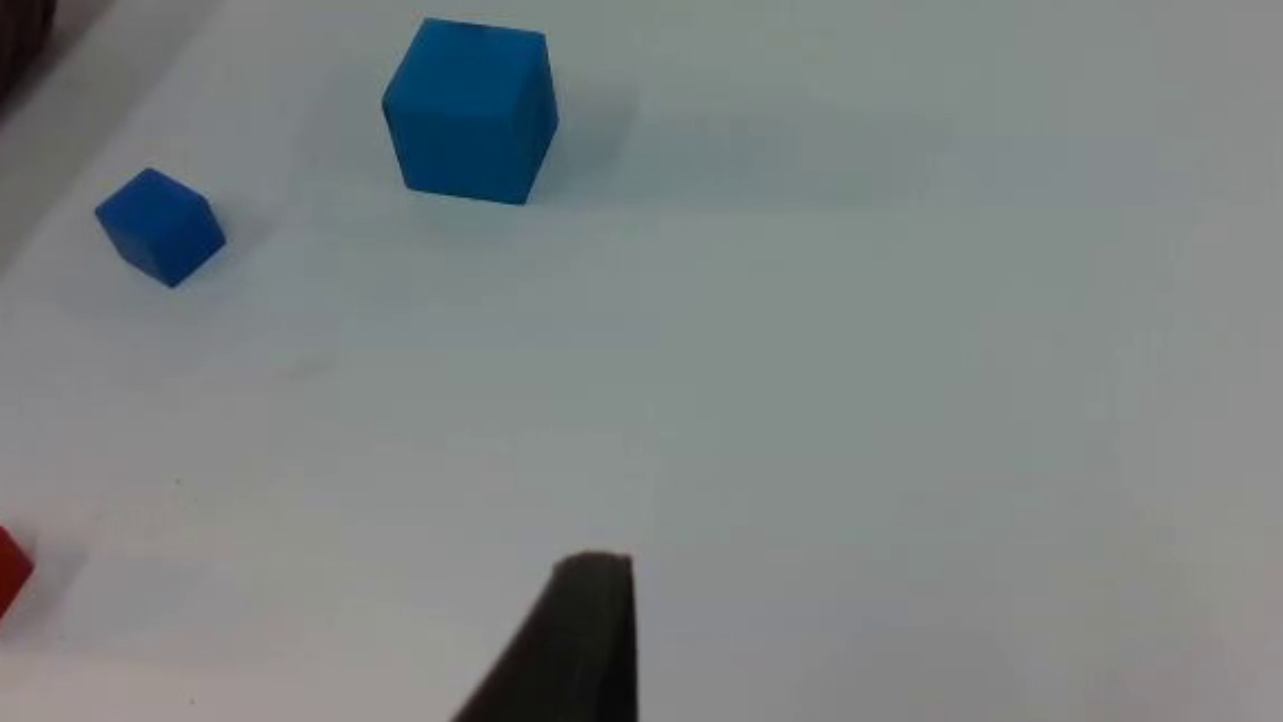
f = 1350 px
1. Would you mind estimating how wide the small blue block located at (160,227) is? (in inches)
1.5 in
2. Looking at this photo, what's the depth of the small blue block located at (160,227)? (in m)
Looks like 0.497 m.
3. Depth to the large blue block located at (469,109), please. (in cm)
Roughly 49.8 cm from the viewpoint.
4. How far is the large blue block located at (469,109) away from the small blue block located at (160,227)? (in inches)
Just about 4.7 in.
